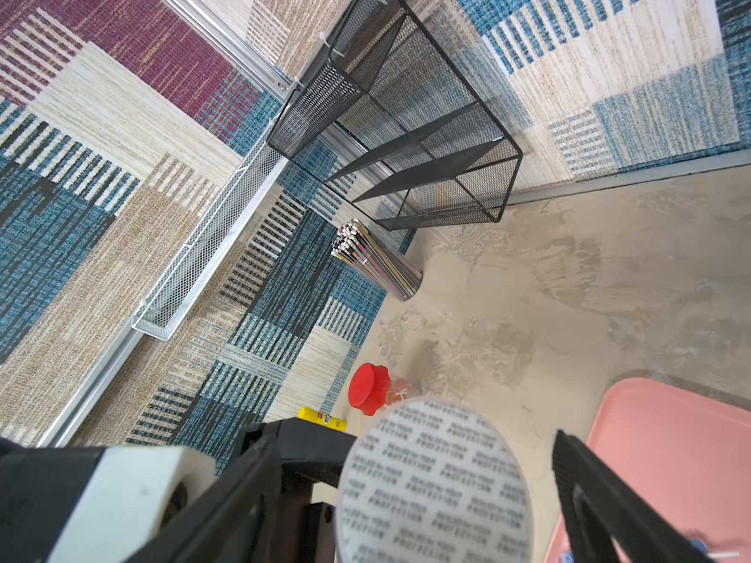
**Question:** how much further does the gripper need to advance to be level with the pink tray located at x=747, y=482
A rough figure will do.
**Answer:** Approx. 4 in

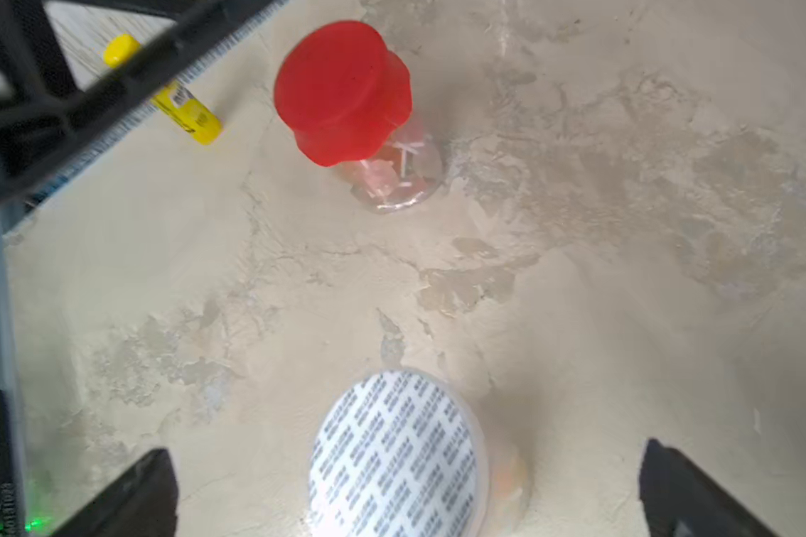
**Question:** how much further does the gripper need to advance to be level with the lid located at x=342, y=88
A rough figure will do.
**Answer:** Approx. 7 in

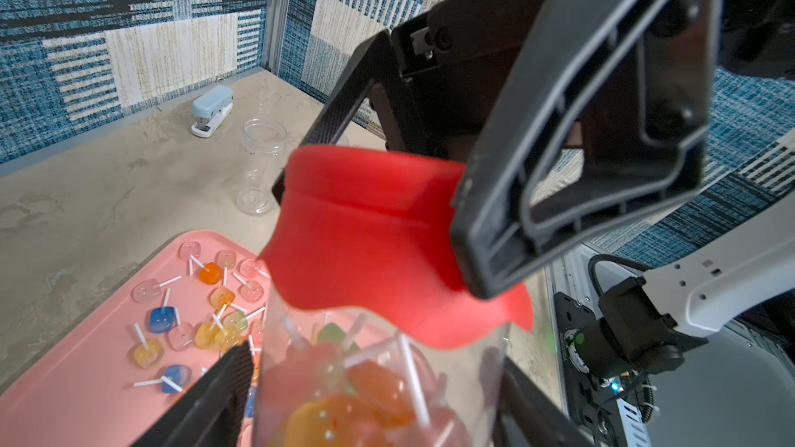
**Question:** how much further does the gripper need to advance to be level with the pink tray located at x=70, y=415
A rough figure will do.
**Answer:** Approx. 3 in

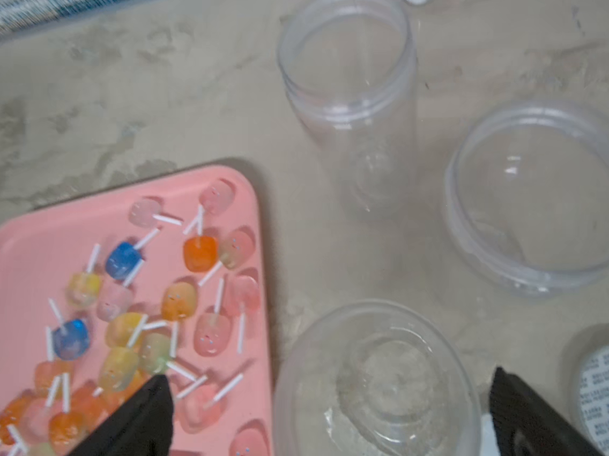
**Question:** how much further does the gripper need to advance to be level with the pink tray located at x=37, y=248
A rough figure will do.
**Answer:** Approx. 7 in

